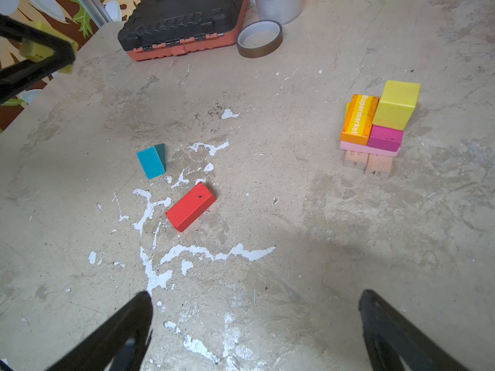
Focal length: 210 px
1. If the right half of the photo were blacked out, could you still see the wedge?
(A) yes
(B) no
A
2. Suppose a robot drags the wedge a little to the right. Relative to the image, is that toward the centre or away from the centre?
(A) away from the centre
(B) toward the centre
B
3. Suppose a leash fixed at the camera lets a toy go as far as the yellow cube seen at (397, 104) at most. Could the toy get to the wedge?
(A) yes
(B) no
B
